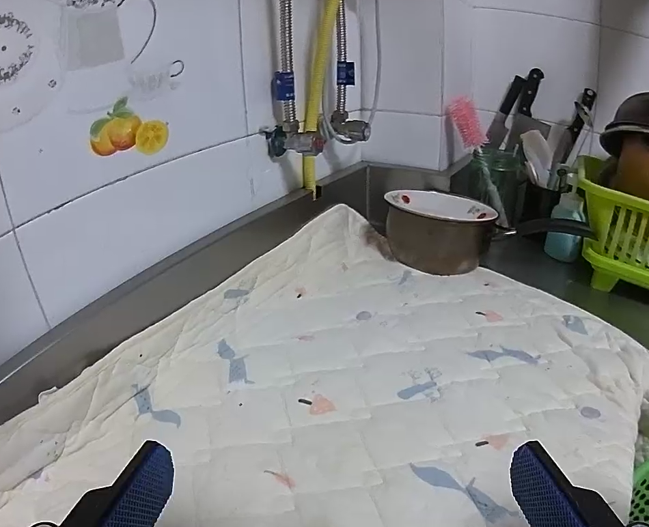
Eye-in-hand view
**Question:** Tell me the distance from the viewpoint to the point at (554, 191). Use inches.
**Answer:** 27.9 in

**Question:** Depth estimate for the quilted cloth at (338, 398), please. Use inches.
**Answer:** 16.0 in

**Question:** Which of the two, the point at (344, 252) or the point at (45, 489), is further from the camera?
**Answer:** The point at (344, 252)

